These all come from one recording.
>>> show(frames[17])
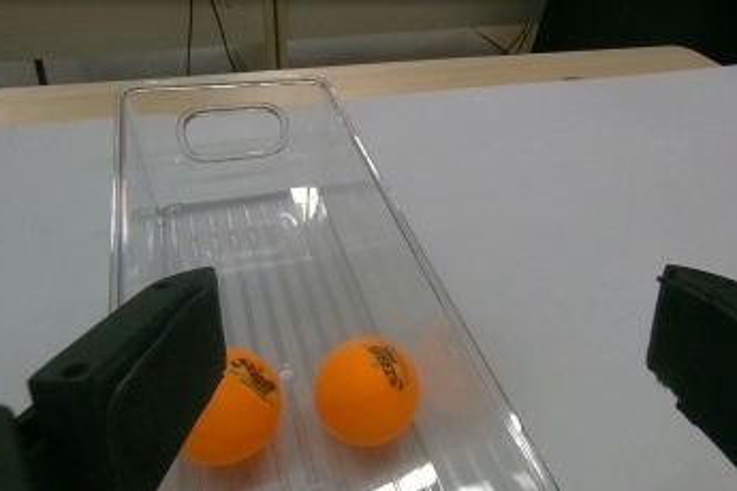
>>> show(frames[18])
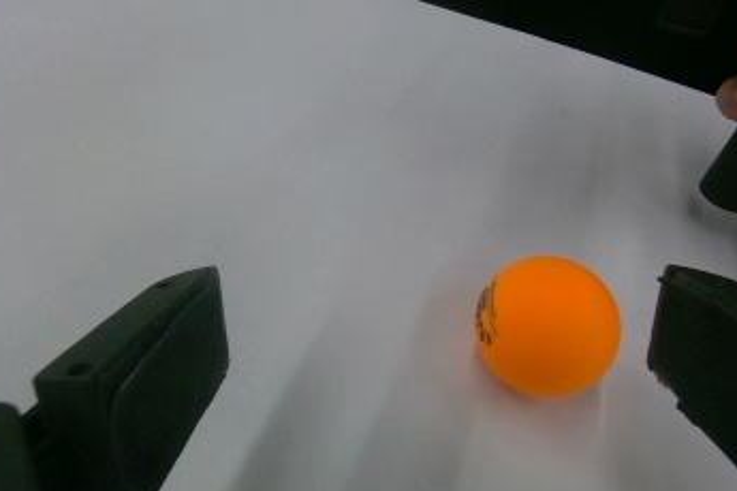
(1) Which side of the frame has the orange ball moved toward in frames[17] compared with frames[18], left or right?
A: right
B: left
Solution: B
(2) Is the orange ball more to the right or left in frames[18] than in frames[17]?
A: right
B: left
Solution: A
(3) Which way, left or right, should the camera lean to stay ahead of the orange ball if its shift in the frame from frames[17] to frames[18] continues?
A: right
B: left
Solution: A
